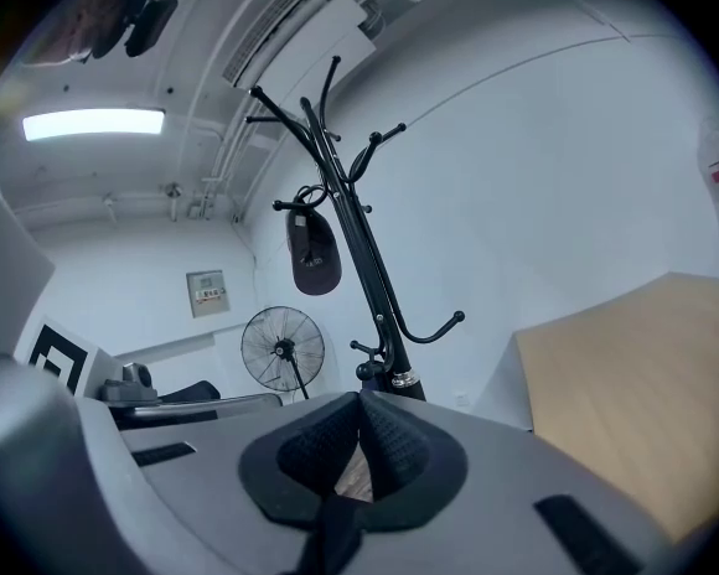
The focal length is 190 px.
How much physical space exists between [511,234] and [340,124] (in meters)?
1.584

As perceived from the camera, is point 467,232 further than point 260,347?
No

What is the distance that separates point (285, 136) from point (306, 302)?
185.8cm

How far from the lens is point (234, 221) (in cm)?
239.6

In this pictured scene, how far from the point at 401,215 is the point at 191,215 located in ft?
8.612

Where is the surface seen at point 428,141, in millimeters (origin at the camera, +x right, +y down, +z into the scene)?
(432, -927, 991)

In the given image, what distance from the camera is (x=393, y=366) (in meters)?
0.331

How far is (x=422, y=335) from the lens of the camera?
1165 millimetres

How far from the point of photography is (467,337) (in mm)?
995

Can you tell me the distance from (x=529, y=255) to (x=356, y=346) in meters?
0.983

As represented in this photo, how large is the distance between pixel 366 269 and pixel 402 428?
287 mm

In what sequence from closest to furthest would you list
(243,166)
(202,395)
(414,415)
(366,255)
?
(414,415)
(366,255)
(202,395)
(243,166)

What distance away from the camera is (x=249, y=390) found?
74.92 inches

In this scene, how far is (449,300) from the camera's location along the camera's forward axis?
3.421 feet

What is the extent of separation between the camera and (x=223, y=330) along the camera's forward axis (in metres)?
1.939

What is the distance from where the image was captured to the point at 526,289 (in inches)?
30.92

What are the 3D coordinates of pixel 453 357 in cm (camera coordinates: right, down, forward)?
(58.8, 43.5, 105.8)

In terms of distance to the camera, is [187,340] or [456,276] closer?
[456,276]

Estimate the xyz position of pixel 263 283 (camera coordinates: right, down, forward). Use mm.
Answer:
(-1281, -67, 2342)

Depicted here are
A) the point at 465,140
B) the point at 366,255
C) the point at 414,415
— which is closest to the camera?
the point at 414,415

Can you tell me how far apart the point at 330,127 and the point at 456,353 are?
2.098 m

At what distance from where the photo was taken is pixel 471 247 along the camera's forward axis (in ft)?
3.085

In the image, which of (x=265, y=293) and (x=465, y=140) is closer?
(x=465, y=140)
